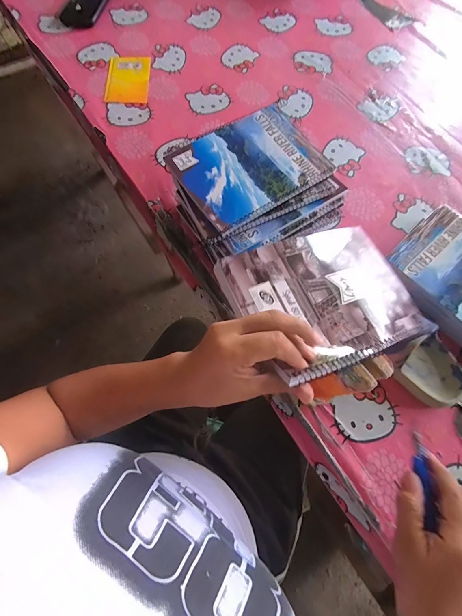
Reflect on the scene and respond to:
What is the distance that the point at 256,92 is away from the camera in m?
0.570

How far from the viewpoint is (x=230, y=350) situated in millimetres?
211

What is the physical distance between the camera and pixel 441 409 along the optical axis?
0.376 meters

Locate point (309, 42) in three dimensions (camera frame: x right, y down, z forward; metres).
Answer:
(0.174, -0.585, 0.634)

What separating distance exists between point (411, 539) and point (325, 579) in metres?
1.121

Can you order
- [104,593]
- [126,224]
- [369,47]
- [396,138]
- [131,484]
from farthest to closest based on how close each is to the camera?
[126,224] → [369,47] → [396,138] → [131,484] → [104,593]

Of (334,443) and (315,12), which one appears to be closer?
(334,443)

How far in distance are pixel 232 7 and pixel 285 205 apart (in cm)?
63.0

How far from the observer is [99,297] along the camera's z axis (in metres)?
1.351

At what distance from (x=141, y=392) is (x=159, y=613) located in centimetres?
15.1

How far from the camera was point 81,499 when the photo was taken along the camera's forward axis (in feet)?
0.595

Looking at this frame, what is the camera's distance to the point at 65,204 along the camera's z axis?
4.708 feet

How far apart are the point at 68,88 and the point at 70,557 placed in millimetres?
718

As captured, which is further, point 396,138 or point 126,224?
point 126,224

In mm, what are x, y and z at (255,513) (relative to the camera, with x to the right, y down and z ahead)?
(40, 329, 461)

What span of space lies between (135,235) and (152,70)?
0.812 m

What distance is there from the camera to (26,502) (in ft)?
0.550

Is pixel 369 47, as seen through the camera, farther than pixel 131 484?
Yes

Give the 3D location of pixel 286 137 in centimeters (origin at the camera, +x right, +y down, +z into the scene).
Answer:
(8.2, -25.0, 42.3)

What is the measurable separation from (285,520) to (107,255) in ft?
4.116

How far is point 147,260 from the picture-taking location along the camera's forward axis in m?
1.316

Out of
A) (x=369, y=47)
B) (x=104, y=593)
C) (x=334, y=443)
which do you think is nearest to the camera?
(x=104, y=593)

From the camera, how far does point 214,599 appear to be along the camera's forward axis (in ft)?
0.570
